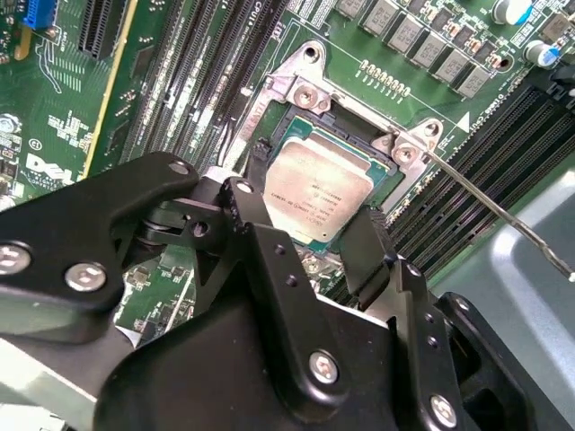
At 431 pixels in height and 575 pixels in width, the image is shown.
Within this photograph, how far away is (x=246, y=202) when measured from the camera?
0.105m

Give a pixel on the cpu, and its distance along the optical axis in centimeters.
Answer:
(318,184), 14.8 centimeters

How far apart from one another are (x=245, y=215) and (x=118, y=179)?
34 millimetres

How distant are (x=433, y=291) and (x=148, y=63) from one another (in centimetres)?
17.2

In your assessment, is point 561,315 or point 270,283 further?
point 561,315

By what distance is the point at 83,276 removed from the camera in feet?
0.202

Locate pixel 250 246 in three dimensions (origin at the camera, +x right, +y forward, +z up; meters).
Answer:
(-0.009, 0.086, -0.008)

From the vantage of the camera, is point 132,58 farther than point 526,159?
No

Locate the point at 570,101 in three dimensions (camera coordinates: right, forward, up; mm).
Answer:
(98, 121, 39)

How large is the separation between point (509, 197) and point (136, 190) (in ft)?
0.496

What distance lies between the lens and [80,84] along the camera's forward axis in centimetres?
13.4

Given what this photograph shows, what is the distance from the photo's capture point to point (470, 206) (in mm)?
160

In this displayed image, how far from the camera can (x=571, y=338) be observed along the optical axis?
127 mm

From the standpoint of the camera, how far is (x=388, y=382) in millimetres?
77

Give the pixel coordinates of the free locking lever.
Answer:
(489, 206)

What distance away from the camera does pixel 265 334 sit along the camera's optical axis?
0.070m

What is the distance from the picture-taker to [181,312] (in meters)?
0.207

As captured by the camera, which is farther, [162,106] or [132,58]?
[162,106]

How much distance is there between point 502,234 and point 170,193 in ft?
0.501
